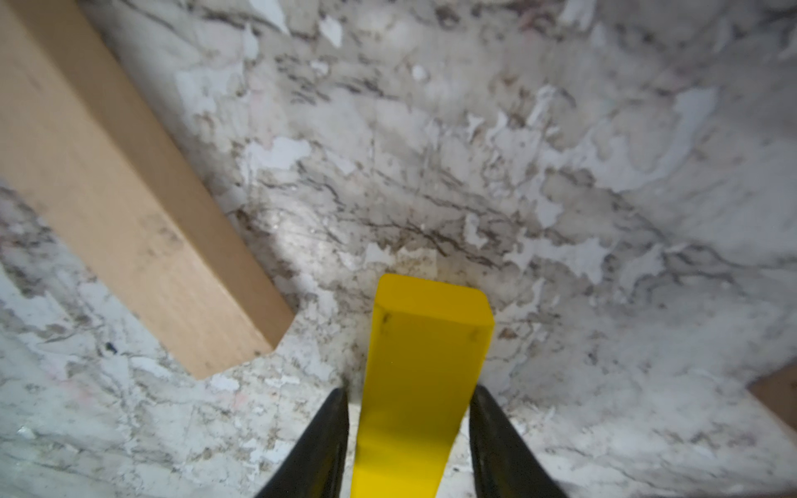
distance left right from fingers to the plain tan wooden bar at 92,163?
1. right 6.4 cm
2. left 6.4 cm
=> 2. left 6.4 cm
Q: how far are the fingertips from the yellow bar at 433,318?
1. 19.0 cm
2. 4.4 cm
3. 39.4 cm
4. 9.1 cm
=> 2. 4.4 cm
